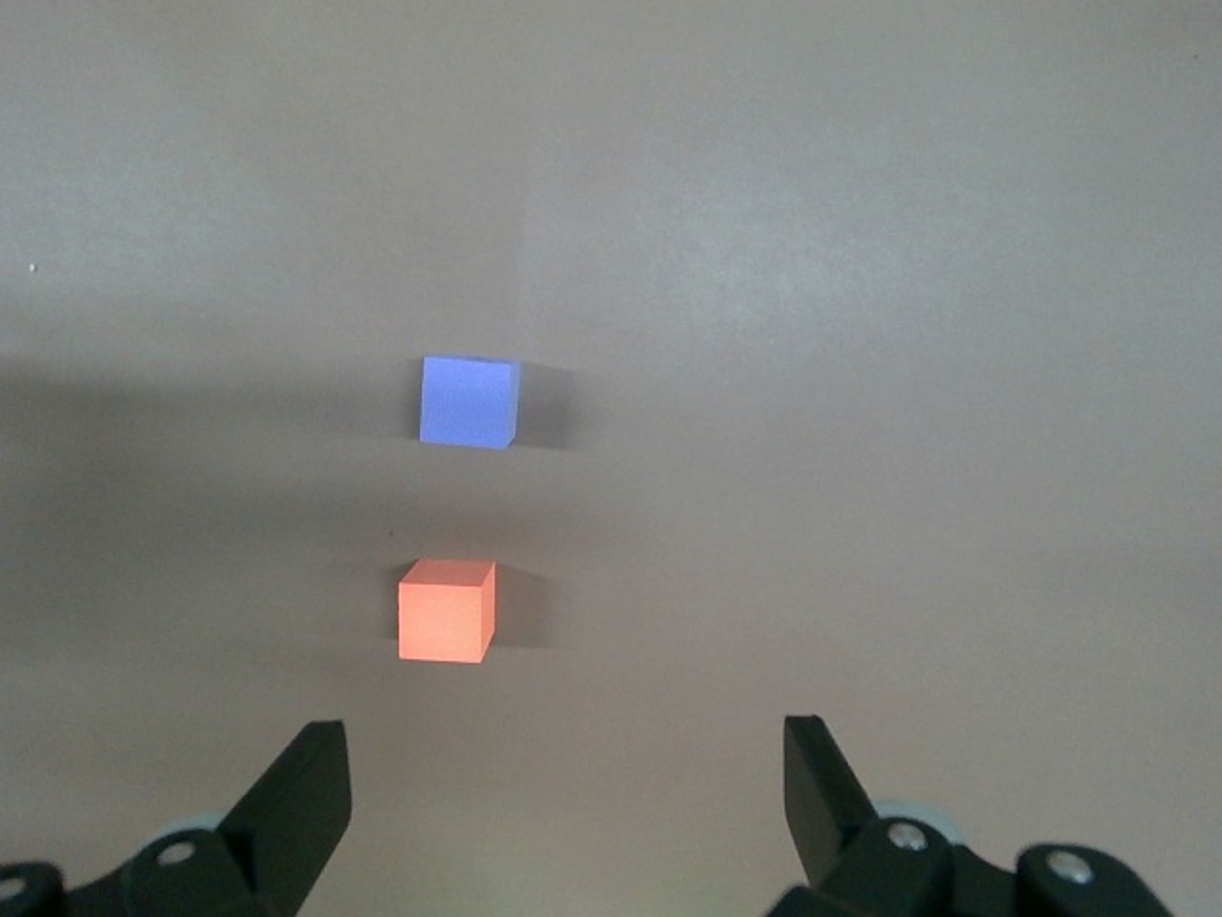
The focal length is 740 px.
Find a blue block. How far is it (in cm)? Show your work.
Pixel: (468, 405)
Edge pixels: (423, 398), (516, 405)
Size in pixels = sqrt((516 - 423)**2 + (405 - 398)**2) = 93 px
Actual size ~ 6.5 cm
Distance = focal length * actual size / size in pixels = 740 * 6.5 / 93 = 51.7 cm
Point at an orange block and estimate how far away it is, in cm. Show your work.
Pixel: (447, 597)
Edge pixels: (447, 560), (447, 660)
Size in pixels = 660 - 560 = 100 px
Actual size ~ 7.6 cm
Distance = focal length * actual size / size in pixels = 740 * 7.6 / 100 = 56.2 cm
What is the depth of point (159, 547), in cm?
60.1
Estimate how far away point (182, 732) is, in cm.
63.5
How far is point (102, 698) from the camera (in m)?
0.629
